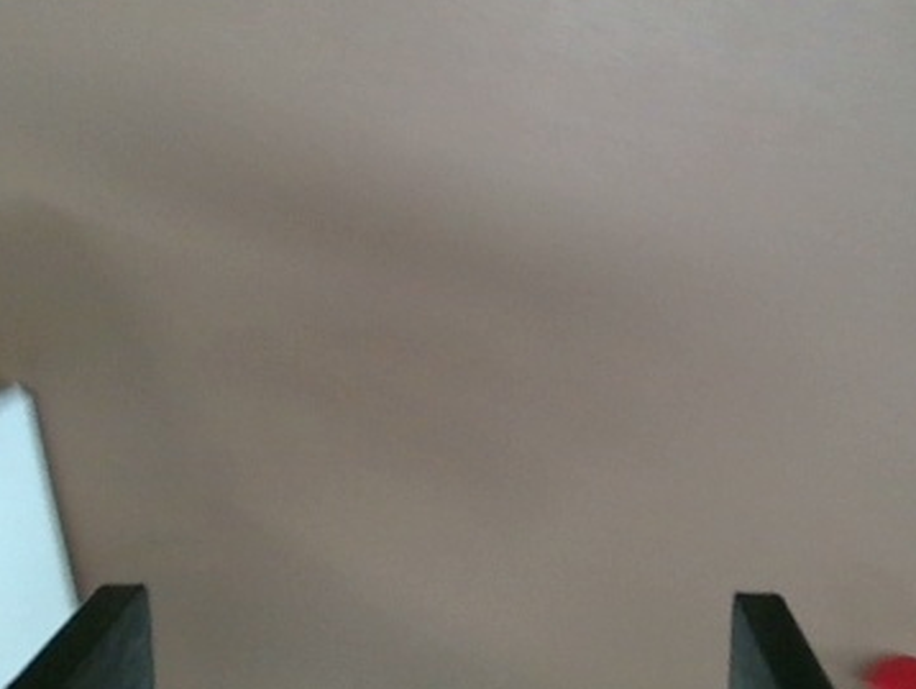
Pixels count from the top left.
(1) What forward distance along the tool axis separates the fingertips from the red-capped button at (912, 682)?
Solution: 30.2 cm.
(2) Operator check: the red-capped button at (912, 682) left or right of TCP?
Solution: My answer: right.
